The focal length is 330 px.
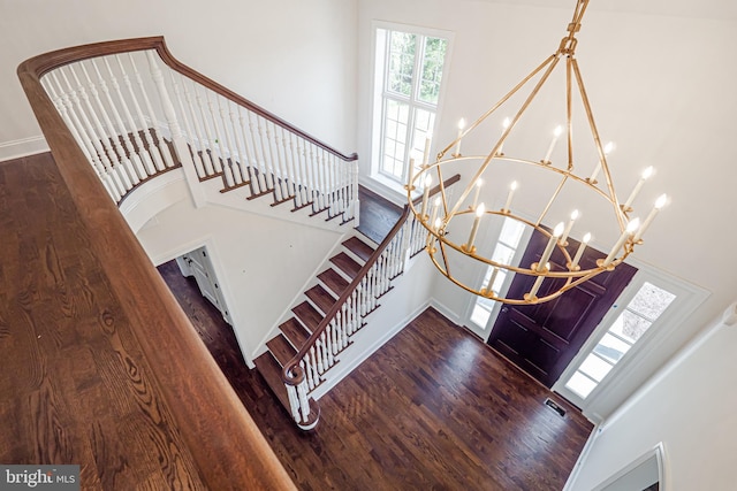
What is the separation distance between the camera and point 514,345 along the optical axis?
13.7 ft

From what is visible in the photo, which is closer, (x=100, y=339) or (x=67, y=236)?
(x=100, y=339)

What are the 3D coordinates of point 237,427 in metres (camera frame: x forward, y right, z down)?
(0.51, -0.20, 0.28)

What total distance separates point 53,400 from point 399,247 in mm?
2913

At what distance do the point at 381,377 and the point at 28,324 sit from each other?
3430 mm

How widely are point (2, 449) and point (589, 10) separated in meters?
3.70

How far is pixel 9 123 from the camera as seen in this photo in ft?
8.25

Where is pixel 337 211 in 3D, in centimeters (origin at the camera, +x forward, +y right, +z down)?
(405, -37, -42)

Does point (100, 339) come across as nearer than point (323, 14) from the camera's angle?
Yes

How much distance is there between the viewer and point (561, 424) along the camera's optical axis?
3.67m

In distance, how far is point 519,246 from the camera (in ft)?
11.8

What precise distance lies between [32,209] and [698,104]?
4021 mm

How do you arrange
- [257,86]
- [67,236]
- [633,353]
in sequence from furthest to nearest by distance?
[257,86], [633,353], [67,236]

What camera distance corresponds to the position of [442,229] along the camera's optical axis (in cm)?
137

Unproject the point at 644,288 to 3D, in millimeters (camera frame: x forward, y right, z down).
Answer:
(2916, 2404, 371)

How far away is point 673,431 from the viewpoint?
1908 millimetres

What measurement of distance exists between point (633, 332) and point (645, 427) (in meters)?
0.99

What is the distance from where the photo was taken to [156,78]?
2307mm

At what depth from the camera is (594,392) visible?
3.57 m

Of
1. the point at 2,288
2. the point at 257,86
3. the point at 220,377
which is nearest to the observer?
the point at 220,377

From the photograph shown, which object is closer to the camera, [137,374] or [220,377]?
[220,377]

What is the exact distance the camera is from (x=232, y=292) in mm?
3590

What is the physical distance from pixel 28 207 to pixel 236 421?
211 cm
